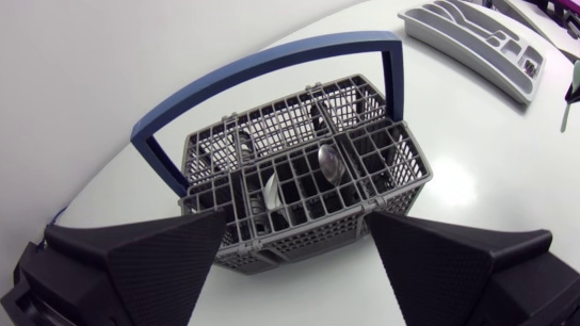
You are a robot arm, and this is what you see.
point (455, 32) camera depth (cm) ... 39.9
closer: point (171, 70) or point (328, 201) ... point (328, 201)
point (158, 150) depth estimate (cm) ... 17.4
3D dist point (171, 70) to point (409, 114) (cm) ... 50.0
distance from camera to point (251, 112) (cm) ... 25.9
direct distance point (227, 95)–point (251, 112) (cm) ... 25.6
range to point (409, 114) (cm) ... 35.2
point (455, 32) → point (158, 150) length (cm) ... 61.0
